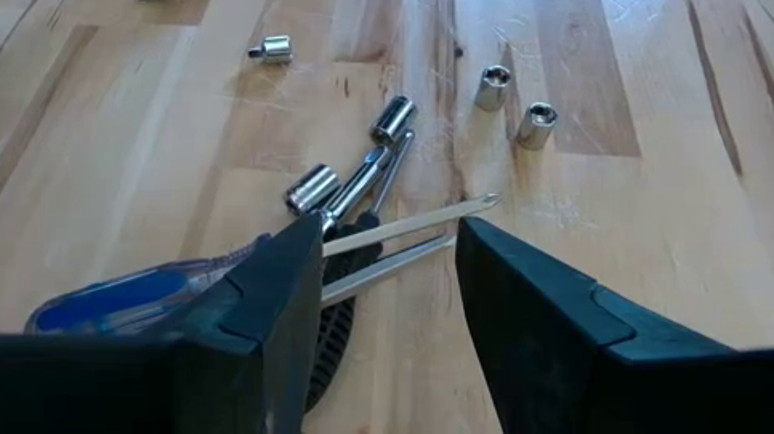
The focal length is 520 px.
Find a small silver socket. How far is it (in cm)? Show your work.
Location: (316, 186)
Edges: (291, 208), (333, 172)
Apparent span = sqrt((333 - 291)^2 + (208 - 172)^2) = 55 px
Physical span ≈ 2.8 cm
Depth = focal length * physical span / apparent span = 520 * 2.8 / 55 = 26.5 cm
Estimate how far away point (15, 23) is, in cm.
35.8
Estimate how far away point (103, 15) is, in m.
0.358
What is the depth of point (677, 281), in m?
0.232
